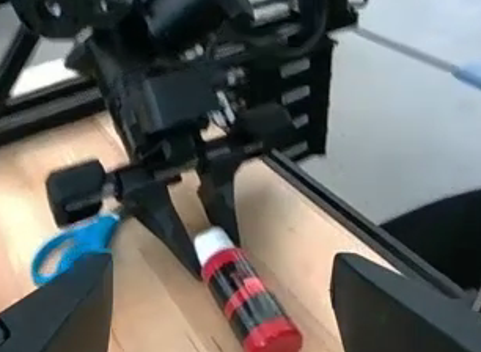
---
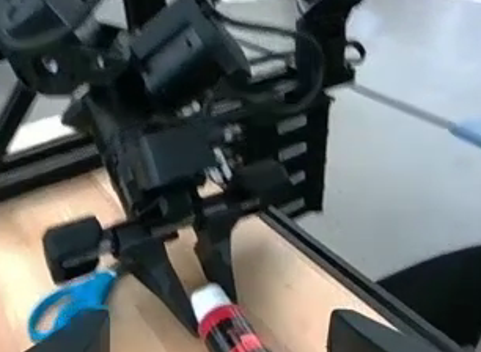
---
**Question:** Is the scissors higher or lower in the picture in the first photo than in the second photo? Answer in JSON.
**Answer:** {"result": "higher"}

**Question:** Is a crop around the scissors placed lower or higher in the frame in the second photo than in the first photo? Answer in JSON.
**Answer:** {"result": "lower"}

